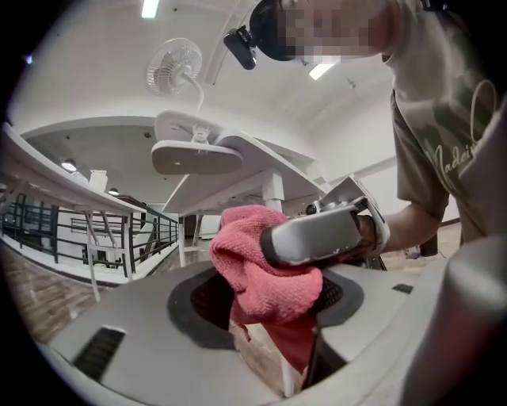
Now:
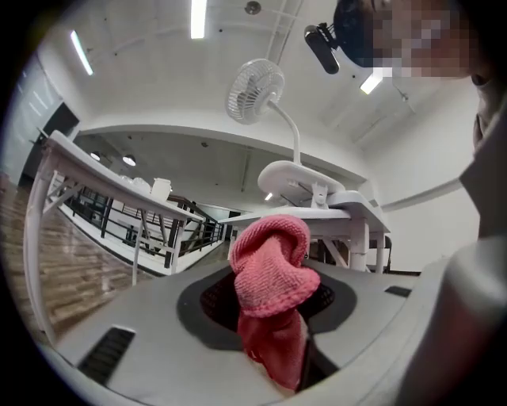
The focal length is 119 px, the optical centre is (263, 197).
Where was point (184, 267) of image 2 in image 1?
[146, 273]
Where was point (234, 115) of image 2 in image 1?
[152, 89]
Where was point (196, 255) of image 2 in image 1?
[157, 259]
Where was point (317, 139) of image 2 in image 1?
[265, 123]
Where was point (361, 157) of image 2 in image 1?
[309, 140]
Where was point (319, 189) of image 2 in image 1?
[199, 129]
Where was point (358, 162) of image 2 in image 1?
[305, 145]
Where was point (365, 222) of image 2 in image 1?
[274, 171]
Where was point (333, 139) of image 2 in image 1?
[281, 124]
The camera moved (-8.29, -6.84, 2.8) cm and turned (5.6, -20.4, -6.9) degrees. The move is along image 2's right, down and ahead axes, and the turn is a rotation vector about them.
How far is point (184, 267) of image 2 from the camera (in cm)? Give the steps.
Same point in image 1: (146, 273)
Lens distortion: too large to triangulate
Estimated depth ≈ 128.3 cm
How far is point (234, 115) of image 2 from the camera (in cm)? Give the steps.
Same point in image 1: (152, 89)
Lens distortion: too large to triangulate
Estimated depth ≈ 21.8 cm
